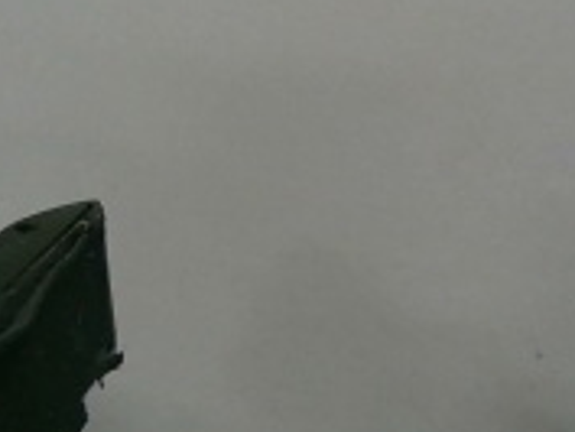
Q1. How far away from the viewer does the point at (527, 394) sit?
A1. Close to 12.3 centimetres.

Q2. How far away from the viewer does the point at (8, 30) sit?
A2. Close to 17.5 centimetres.

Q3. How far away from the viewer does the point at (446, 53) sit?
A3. Close to 16.5 centimetres.

